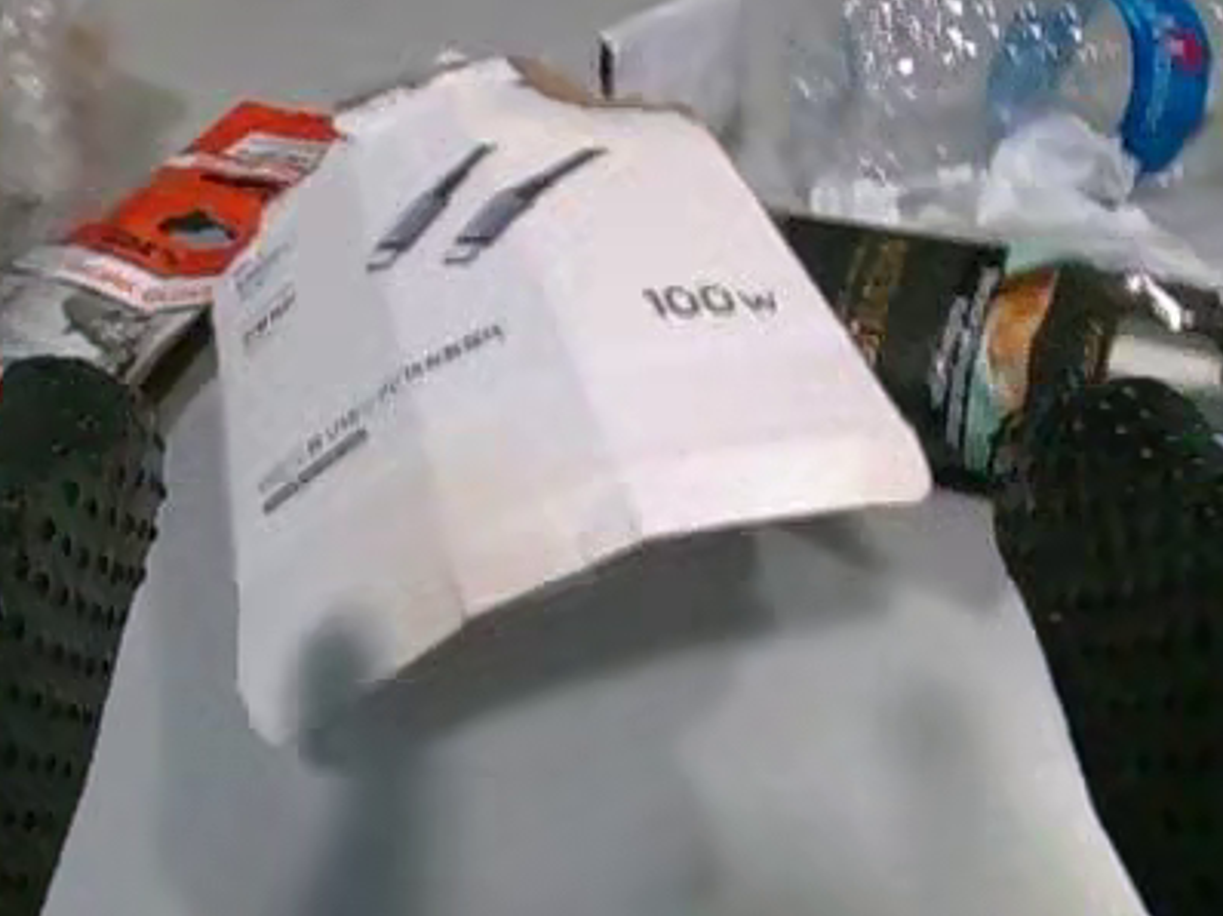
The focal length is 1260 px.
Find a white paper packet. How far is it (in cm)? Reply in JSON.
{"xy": [539, 348], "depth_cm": 18.2}
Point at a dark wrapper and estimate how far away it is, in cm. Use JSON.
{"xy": [987, 336], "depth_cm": 20.8}
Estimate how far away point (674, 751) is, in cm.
18.1
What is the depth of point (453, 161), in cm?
22.3
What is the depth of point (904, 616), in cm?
19.9
